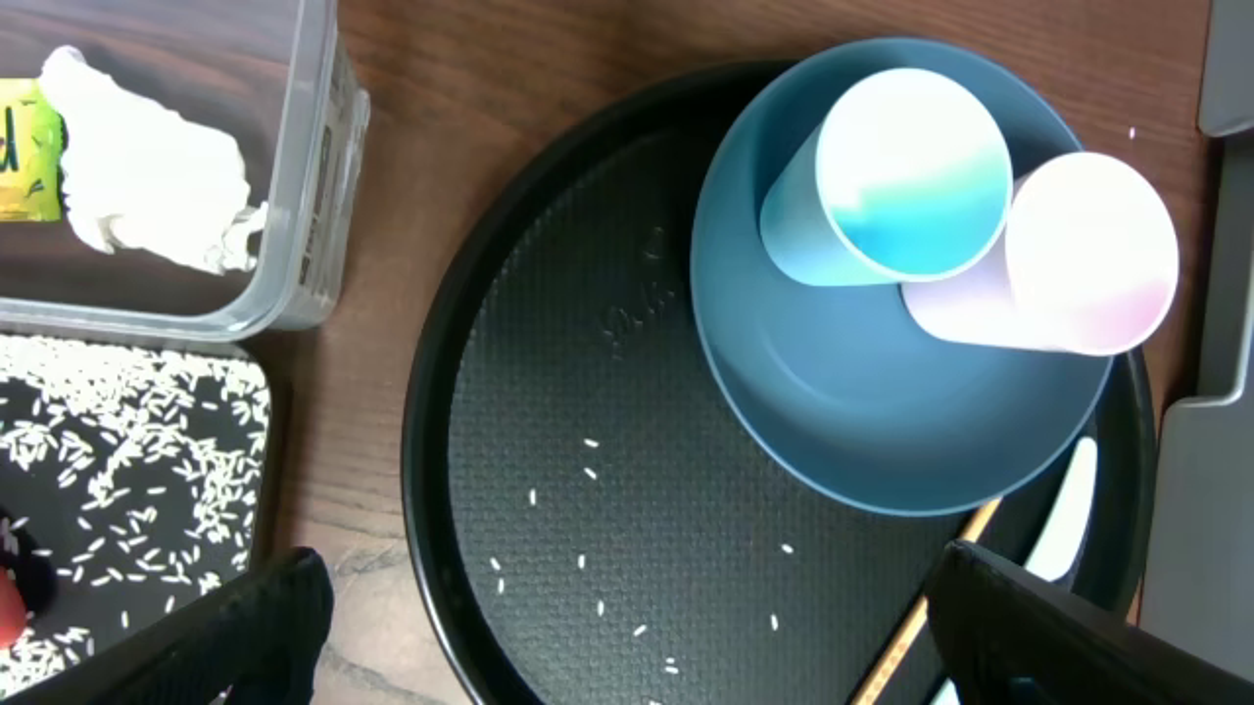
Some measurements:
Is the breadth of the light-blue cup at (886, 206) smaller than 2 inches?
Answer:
No.
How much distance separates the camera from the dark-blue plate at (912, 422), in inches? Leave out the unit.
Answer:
12.0
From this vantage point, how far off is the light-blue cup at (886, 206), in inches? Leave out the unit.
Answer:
10.5
